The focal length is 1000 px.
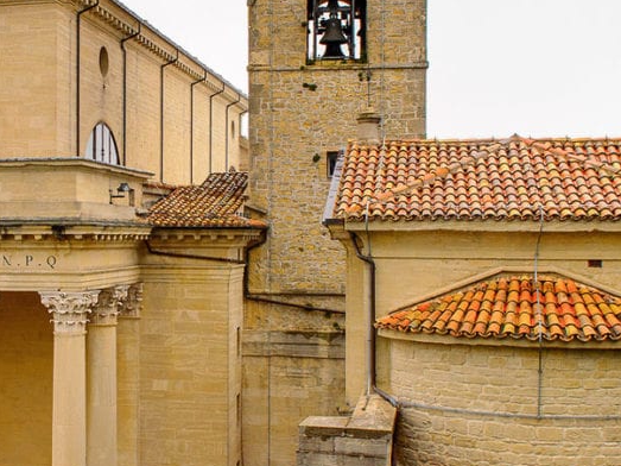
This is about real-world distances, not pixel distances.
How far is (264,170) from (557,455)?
9658mm

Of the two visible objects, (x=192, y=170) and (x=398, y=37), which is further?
(x=192, y=170)

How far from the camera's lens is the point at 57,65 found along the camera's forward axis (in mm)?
21224

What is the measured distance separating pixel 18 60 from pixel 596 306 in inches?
518

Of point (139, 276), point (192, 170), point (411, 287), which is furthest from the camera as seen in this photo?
point (192, 170)

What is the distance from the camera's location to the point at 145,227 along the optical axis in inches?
770

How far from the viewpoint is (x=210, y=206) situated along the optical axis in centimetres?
2190

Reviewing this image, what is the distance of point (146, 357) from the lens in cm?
2071

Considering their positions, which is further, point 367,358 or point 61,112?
point 61,112

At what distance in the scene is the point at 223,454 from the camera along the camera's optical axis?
20.5 meters

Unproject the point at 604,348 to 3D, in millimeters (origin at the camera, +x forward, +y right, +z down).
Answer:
(14195, 3891, 1551)

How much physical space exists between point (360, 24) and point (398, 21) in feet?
3.48

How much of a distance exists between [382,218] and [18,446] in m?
10.5

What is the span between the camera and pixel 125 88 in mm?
25610

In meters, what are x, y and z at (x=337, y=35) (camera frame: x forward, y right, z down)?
(21.93, 0.56, -4.27)

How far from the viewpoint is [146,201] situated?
21.6m

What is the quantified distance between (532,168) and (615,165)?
4.13 ft

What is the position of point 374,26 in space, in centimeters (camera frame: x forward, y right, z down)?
(2159, 132, -436)

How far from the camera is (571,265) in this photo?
50.5ft

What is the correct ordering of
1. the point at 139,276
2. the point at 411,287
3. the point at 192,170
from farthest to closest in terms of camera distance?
the point at 192,170 > the point at 139,276 > the point at 411,287

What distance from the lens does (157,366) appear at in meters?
20.7

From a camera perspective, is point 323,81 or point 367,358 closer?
point 367,358

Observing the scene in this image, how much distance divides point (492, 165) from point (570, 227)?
2.09m
